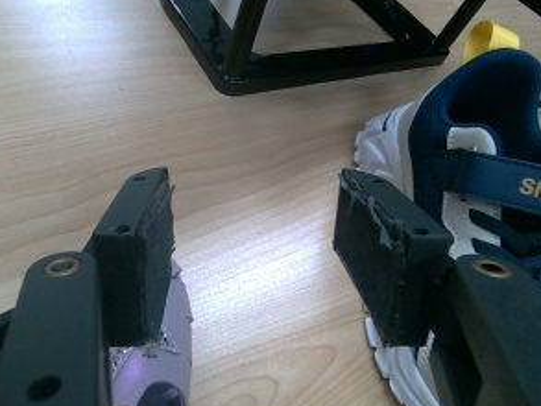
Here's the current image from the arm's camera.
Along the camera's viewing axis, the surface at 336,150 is 30.1 centimetres out.
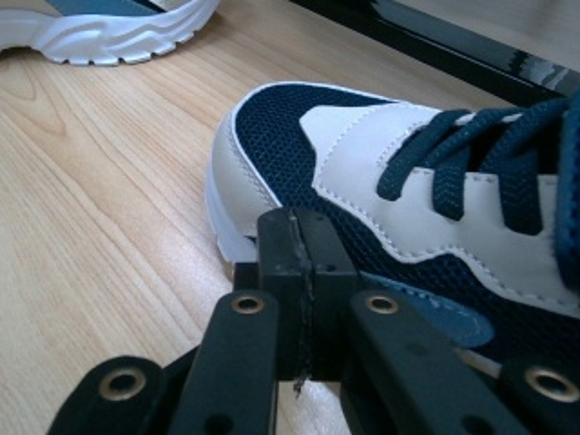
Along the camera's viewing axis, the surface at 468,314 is 9.8 centimetres out.
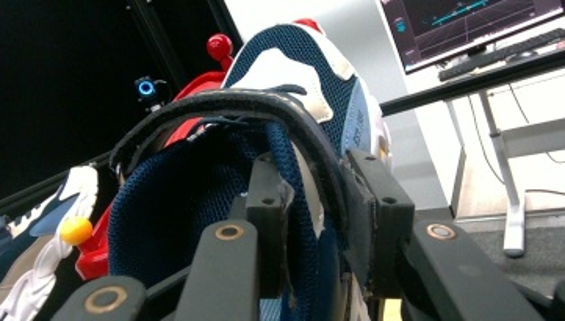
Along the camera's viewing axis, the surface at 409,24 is 147.4 centimetres out.
